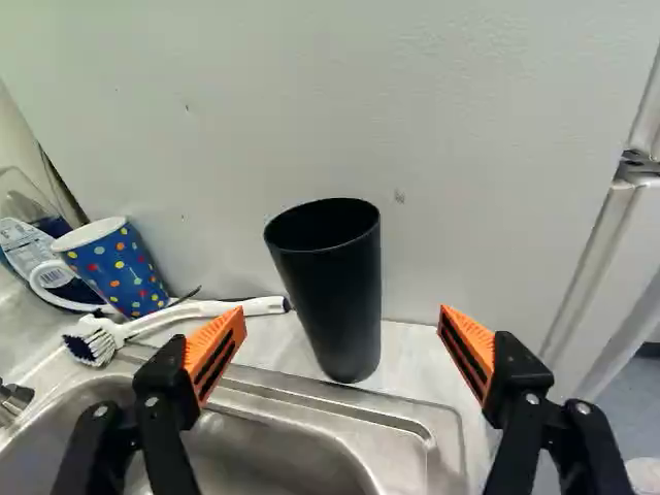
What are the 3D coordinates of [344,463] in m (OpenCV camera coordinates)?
(0.004, 0.175, 0.207)

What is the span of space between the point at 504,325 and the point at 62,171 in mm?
619

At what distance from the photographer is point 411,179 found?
0.707 feet

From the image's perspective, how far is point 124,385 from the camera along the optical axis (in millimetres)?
299

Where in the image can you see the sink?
(273, 449)

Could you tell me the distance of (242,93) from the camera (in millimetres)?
215

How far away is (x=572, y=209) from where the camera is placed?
19.3 centimetres

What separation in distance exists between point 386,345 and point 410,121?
0.228 meters

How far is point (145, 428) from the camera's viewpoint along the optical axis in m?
0.094

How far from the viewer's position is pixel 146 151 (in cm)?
27.8

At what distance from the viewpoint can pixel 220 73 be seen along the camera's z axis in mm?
211

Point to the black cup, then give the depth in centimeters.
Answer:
(335,299), 17.9 centimeters

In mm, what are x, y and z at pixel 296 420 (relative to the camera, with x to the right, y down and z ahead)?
(-41, 154, 231)

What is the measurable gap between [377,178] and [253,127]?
126 millimetres

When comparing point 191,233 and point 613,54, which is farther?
point 191,233

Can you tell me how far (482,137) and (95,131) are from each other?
414 mm

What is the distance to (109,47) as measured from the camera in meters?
0.224

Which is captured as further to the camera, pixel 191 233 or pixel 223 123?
pixel 191 233

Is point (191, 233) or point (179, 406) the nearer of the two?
point (179, 406)
